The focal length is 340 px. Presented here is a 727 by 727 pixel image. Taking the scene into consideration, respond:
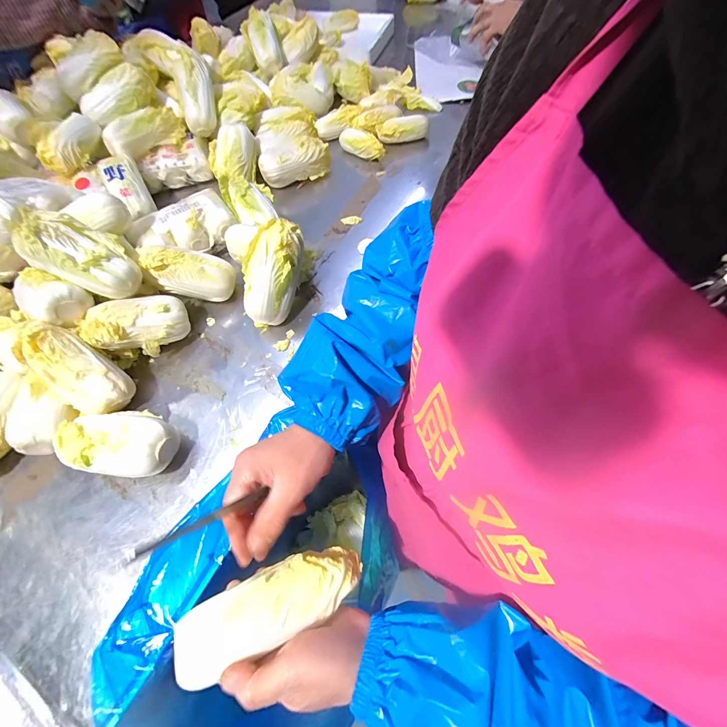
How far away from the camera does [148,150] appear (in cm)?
71.8

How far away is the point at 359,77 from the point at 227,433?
926 mm

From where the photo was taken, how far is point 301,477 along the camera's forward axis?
0.908 feet

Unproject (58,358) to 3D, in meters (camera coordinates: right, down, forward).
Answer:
(-0.408, -0.006, 0.450)

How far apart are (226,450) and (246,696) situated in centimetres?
29.6

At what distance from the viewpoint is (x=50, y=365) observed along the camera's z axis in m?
0.45

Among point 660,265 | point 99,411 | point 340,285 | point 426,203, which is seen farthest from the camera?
point 340,285

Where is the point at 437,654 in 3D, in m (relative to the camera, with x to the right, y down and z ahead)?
(0.049, 0.191, 0.221)

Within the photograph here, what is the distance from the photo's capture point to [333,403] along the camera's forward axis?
0.30 m

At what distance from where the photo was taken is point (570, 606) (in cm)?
15.1

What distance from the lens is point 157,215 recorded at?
0.63 metres

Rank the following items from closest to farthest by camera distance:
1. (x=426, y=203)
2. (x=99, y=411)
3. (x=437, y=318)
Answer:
1. (x=437, y=318)
2. (x=426, y=203)
3. (x=99, y=411)

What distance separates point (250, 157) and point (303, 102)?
0.707 feet

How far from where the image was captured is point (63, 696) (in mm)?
353

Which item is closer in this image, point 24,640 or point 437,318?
point 437,318

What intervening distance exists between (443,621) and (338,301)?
1.571 feet

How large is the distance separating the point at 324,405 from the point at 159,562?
1.021 feet

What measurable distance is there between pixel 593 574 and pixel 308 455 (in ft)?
0.68

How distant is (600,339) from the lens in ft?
0.39

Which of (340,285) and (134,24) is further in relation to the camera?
(134,24)

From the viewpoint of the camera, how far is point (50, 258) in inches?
17.88

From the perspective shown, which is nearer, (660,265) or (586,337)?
(660,265)

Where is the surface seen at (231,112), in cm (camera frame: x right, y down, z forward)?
(-29.7, -56.6, 75.8)
